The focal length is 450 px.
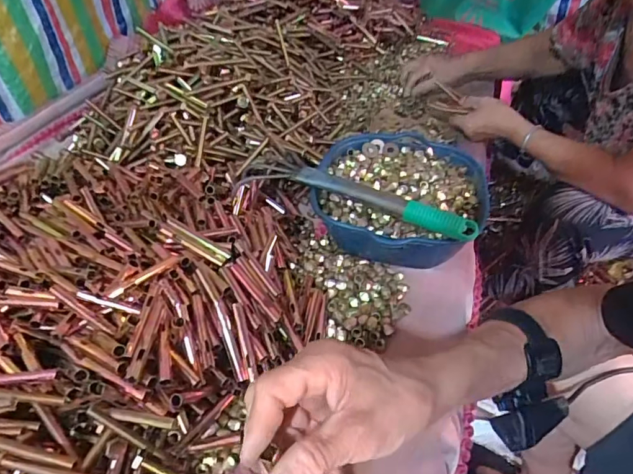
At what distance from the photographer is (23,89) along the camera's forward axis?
101.0 cm

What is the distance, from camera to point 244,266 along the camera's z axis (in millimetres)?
522

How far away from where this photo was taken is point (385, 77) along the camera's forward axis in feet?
3.459

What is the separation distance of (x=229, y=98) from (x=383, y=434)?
0.601 m

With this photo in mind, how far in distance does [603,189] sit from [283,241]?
0.478 metres

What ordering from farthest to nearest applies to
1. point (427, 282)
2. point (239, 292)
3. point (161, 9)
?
point (161, 9), point (427, 282), point (239, 292)

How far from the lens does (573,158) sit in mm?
691

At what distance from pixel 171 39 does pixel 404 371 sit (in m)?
0.728

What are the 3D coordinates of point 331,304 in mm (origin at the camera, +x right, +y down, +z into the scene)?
(18, 80, 531)

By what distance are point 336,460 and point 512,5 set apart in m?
1.292

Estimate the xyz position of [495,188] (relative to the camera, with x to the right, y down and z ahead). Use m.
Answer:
(0.503, -0.137, 1.258)

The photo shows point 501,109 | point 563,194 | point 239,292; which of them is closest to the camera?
point 239,292

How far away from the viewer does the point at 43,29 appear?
100.7cm

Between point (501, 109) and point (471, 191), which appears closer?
point (471, 191)

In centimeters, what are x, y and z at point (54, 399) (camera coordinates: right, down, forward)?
(-23.9, 15.0, 42.3)

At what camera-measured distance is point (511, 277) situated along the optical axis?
2.541 ft

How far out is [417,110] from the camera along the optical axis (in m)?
0.917

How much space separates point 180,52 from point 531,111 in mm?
949

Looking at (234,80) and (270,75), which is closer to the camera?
(234,80)

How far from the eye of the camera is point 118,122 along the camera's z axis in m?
0.798

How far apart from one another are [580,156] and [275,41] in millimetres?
587

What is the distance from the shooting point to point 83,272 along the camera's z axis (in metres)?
0.499

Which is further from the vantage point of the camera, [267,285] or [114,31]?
[114,31]
